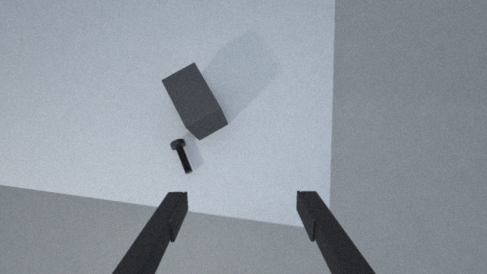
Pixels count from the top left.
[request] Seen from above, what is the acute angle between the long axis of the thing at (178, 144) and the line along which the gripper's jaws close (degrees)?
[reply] 65
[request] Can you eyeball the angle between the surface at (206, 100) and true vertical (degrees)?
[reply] 90
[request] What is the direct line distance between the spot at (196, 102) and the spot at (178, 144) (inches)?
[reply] 4.0
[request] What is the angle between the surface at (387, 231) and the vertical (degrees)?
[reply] 90
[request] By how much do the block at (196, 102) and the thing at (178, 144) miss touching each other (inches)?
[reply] 1.0
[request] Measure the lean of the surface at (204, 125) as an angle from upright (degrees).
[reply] 0
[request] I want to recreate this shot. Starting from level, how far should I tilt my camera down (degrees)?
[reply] 74
